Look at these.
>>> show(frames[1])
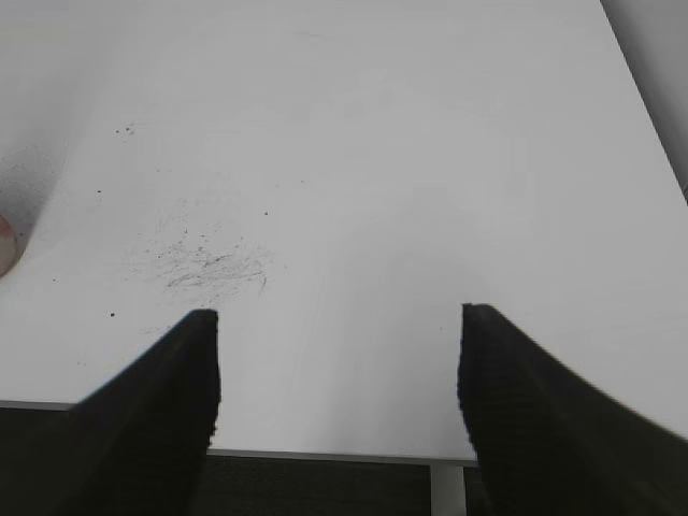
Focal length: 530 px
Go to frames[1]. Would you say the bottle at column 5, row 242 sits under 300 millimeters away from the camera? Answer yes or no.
no
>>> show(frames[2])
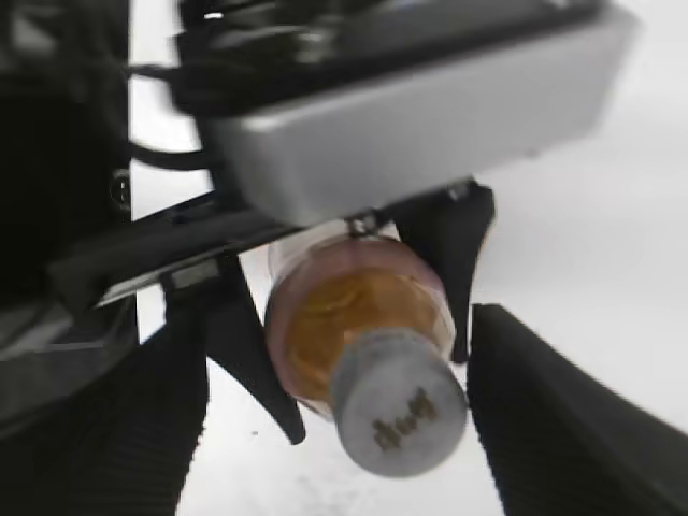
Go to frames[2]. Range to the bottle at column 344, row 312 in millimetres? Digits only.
141
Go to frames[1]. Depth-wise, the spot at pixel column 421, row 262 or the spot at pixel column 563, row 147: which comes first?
spot at pixel column 421, row 262
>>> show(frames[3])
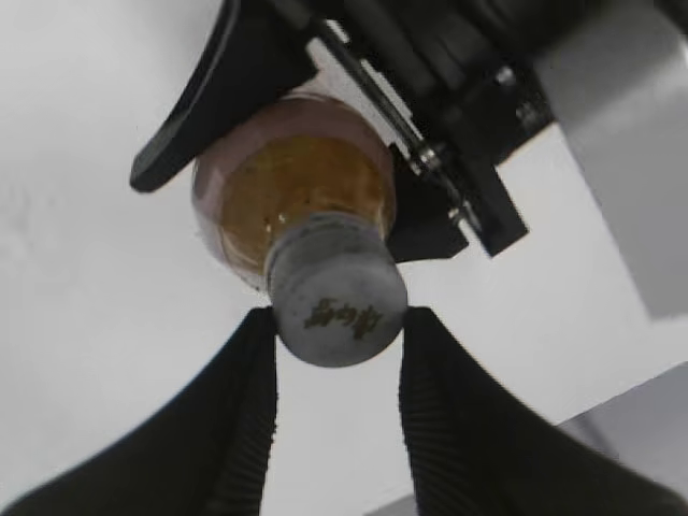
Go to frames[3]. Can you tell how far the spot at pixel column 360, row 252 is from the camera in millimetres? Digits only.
106
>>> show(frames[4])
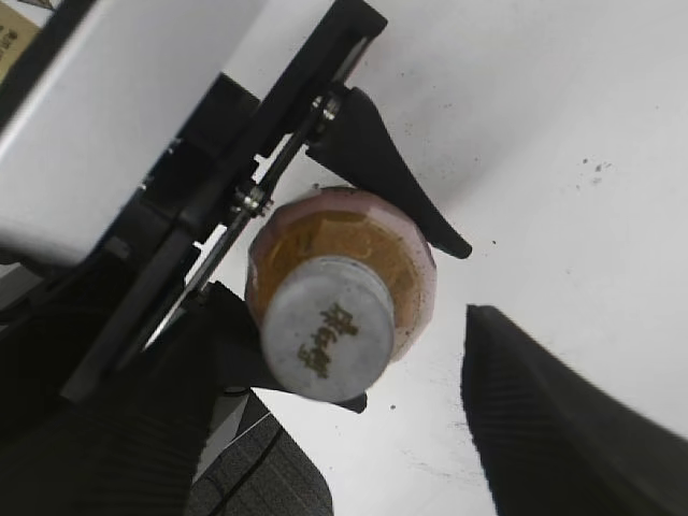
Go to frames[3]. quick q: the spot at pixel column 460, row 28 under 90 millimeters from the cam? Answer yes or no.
no
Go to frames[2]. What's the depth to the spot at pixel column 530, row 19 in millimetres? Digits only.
84
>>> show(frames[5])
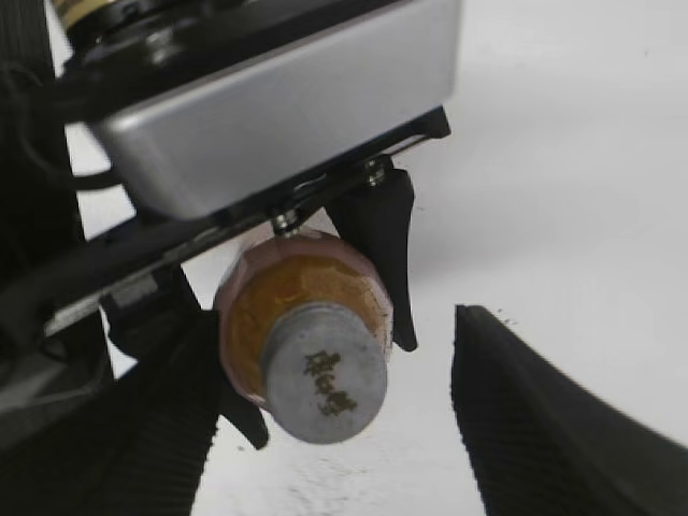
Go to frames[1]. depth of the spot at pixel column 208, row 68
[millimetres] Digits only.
544
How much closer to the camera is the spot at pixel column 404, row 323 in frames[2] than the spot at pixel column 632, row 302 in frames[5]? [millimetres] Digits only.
235
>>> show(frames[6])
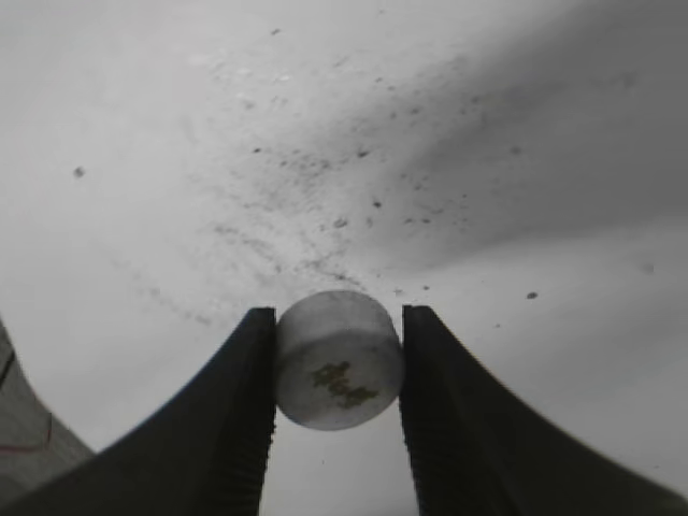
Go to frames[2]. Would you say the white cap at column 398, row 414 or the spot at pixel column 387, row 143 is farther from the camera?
white cap at column 398, row 414
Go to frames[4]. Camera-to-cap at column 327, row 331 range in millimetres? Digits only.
107
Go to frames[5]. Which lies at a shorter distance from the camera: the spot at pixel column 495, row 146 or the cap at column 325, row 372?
cap at column 325, row 372
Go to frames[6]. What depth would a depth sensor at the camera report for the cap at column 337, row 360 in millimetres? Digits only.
103
